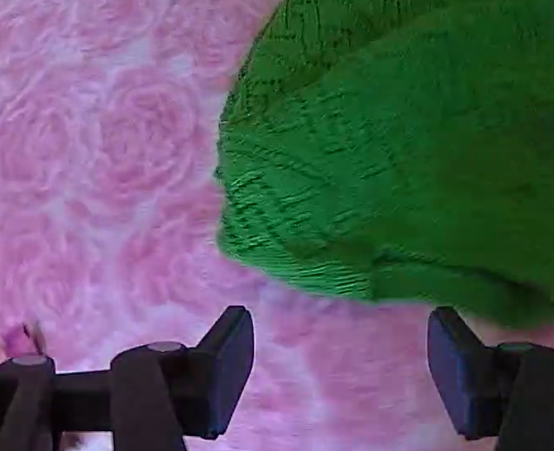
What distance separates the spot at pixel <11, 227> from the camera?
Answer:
Approximately 49.4 centimeters.
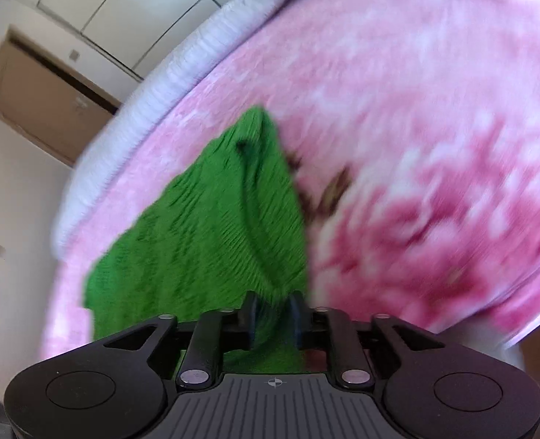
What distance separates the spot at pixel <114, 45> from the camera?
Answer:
Approximately 153.8 centimeters.
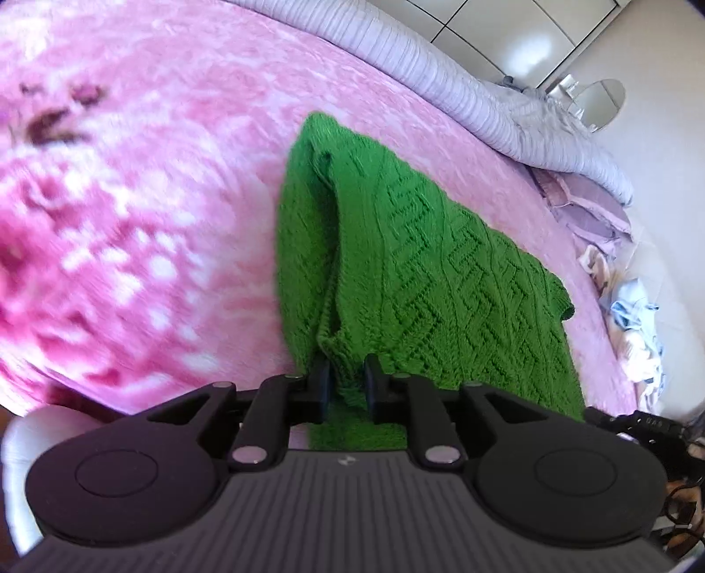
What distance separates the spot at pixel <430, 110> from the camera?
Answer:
Approximately 70.4 centimeters.
